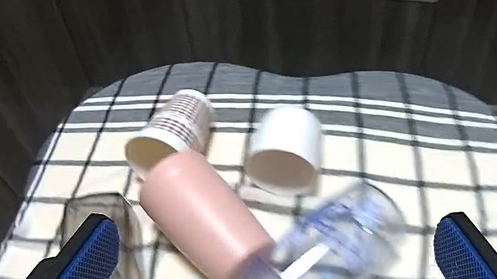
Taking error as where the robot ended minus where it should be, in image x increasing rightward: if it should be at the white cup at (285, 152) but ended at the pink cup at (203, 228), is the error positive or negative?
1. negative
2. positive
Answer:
1.
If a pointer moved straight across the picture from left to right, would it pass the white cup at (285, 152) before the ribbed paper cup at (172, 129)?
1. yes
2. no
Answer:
2.
